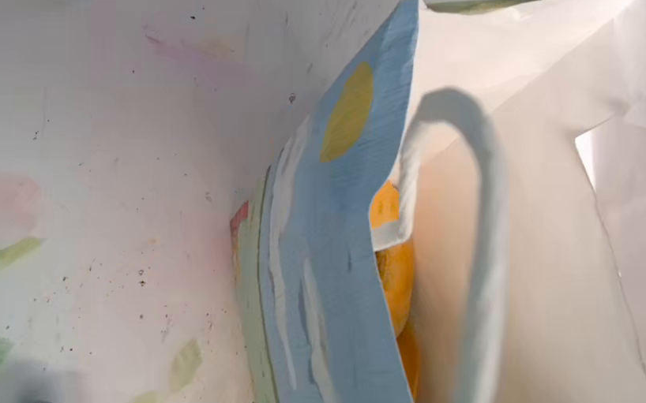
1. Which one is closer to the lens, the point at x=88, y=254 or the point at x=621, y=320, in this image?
the point at x=621, y=320
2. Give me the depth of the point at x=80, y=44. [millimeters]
398 mm
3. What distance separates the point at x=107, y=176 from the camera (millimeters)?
377 mm
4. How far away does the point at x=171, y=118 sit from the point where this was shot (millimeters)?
400 mm
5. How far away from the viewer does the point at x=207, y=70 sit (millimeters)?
418 mm
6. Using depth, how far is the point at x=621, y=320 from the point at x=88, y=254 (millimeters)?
310 mm
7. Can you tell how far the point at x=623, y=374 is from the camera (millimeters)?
181 mm
